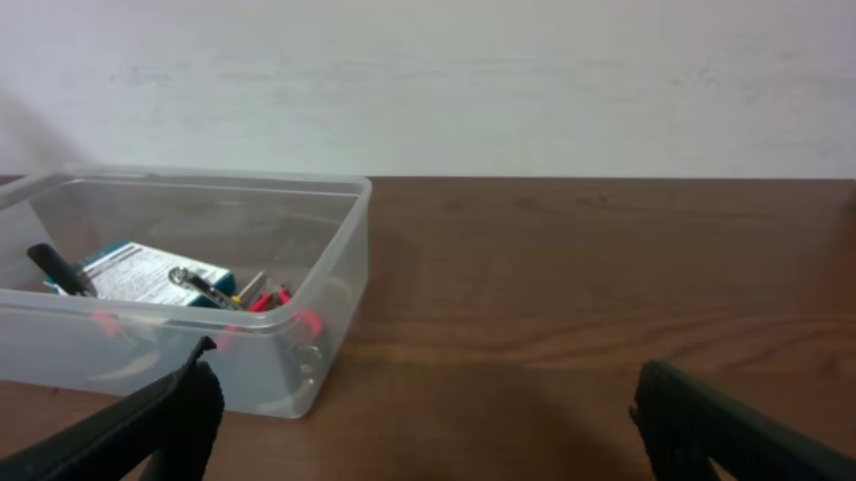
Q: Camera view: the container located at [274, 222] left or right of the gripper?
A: left
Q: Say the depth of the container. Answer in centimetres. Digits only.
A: 40.5
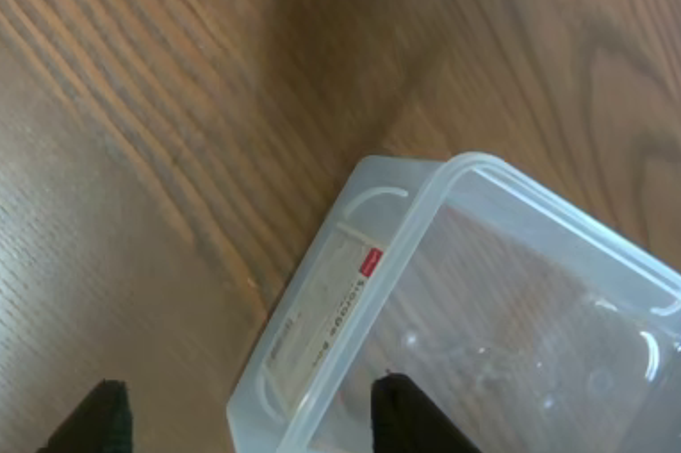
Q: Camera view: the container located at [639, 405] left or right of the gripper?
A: right
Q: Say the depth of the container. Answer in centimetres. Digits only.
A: 40.9
